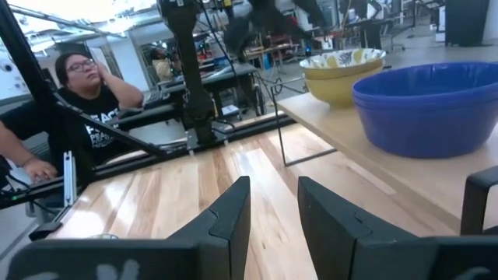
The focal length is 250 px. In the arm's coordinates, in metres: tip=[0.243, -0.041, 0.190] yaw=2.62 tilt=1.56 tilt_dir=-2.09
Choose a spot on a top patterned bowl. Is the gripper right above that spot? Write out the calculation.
Top patterned bowl: at (329, 70)
Going straight down, the gripper lands: below the picture
Offset right in the picture ≈ 0.097 m
Offset up in the picture ≈ 0.251 m
Picture right, in the arm's axes = (cos(yaw), sin(yaw)) = (cos(2.62), sin(2.62)) = (-0.867, 0.498)
Picture up, in the arm's axes = (-sin(yaw), cos(yaw)) = (-0.498, -0.867)
Move = offset right × picture right + offset up × picture up = 0.097 × (-0.867, 0.498) + 0.251 × (-0.498, -0.867) = (-0.209, -0.169) m
Target = tip + move = (0.243, -0.041) + (-0.209, -0.169) = (0.034, -0.210) m
Distance to move = √((-0.209)² + (-0.169)²) = 0.269 m
Lined up (within 0.02 m)? 0.269 ≥ 0.02, so no
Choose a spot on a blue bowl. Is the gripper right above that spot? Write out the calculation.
Blue bowl: at (426, 105)
Going straight down, the gripper lands: below the picture
Offset right in the picture ≈ 0.119 m
Offset up in the picture ≈ 0.084 m
Picture right, in the arm's axes = (cos(yaw), sin(yaw)) = (cos(2.62), sin(2.62)) = (-0.867, 0.498)
Picture up, in the arm's axes = (-sin(yaw), cos(yaw)) = (-0.498, -0.867)
Move = offset right × picture right + offset up × picture up = 0.119 × (-0.867, 0.498) + 0.084 × (-0.498, -0.867) = (-0.145, -0.014) m
Target = tip + move = (0.243, -0.041) + (-0.145, -0.014) = (0.098, -0.055) m
Distance to move = √((-0.145)² + (-0.014)²) = 0.146 m
Lined up (within 0.02 m)? 0.146 ≥ 0.02, so no
